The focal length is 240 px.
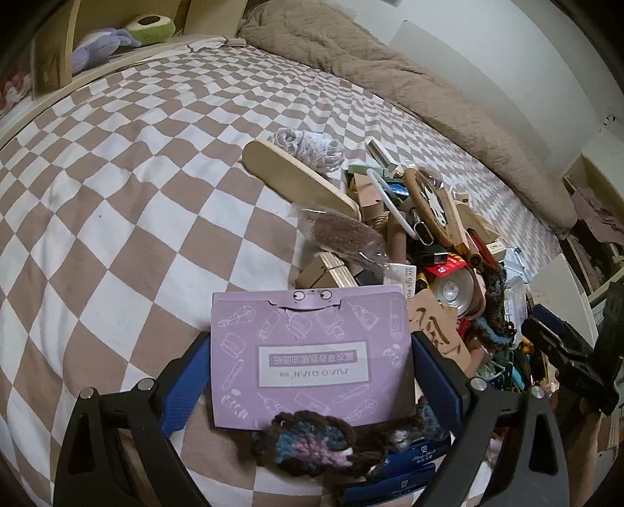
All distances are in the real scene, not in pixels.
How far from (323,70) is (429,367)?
918mm

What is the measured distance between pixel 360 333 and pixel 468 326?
16.2 centimetres

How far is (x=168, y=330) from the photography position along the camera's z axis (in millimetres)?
113

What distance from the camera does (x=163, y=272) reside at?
0.421 feet

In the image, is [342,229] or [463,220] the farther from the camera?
[463,220]

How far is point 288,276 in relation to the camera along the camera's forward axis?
169mm

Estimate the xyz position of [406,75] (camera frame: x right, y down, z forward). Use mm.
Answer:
(376, -738, 642)

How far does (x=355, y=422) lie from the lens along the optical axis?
0.086 m

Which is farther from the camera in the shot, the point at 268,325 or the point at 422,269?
the point at 422,269

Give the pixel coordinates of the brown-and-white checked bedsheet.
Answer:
(117,195)

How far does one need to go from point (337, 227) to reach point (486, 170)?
1004 millimetres

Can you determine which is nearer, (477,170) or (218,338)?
(218,338)

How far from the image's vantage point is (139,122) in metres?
0.185

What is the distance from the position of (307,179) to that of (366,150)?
21.4cm

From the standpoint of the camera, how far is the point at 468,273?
7.96 inches

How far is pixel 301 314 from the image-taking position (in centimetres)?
10.5

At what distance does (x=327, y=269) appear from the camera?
0.495ft

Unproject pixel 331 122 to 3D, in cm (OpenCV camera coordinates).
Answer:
(4.0, -26.0, 37.1)
